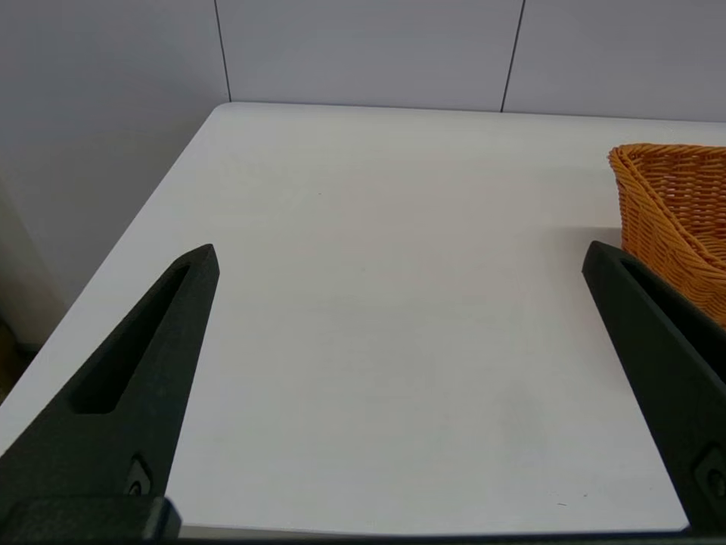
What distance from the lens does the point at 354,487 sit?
0.279m

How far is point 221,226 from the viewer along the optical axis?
471 mm

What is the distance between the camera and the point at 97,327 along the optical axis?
36.4 cm

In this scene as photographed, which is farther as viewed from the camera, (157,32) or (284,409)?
(157,32)

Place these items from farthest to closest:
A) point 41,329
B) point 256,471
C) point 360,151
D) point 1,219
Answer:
point 41,329 → point 1,219 → point 360,151 → point 256,471

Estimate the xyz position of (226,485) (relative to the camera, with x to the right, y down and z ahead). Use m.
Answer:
(-0.078, 0.122, 0.278)

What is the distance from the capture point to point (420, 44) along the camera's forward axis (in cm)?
65.9

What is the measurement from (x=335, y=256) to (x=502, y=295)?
0.150 metres

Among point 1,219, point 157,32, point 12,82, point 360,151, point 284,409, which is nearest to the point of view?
point 284,409

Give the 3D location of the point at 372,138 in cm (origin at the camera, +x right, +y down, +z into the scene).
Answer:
(1.2, -17.3, 63.1)

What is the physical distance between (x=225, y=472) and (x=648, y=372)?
0.829ft

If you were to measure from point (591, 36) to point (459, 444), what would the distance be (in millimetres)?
601

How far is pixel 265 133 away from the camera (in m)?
0.630

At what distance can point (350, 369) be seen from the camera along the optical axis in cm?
34.4

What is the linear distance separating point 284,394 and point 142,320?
247mm

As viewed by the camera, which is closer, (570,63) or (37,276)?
(570,63)

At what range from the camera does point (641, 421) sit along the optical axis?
31.7 centimetres

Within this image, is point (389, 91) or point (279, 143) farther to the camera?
point (389, 91)

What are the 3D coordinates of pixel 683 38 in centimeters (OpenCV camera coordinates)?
(43.3, -31.5, 64.9)

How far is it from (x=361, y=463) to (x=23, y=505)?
25.1 centimetres

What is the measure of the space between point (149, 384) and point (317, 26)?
2.180ft

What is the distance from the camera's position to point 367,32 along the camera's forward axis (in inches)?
25.60

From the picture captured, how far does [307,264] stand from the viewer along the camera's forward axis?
0.433 metres
